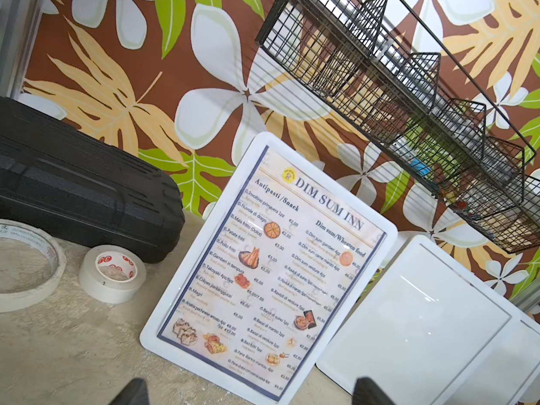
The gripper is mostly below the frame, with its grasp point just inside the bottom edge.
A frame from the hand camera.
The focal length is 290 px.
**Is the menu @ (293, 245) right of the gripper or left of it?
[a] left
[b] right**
[b]

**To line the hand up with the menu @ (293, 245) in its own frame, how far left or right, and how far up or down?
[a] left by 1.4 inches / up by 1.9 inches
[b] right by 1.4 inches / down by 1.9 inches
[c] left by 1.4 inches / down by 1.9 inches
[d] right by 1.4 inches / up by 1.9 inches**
[b]

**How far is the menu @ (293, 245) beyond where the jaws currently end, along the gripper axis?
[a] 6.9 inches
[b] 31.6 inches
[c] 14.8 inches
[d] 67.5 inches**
[a]

